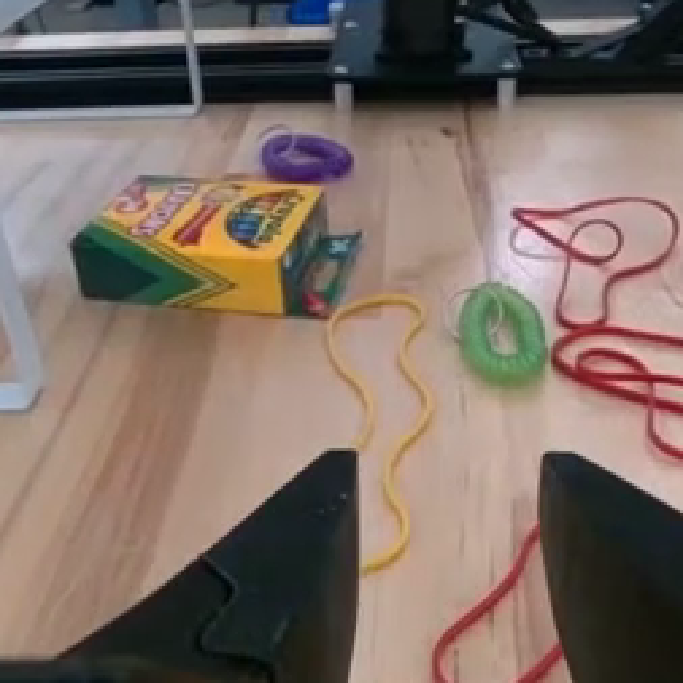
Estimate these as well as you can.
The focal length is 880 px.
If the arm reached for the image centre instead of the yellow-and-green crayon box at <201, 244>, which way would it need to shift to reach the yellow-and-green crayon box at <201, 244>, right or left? left
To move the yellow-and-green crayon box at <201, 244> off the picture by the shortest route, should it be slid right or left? left
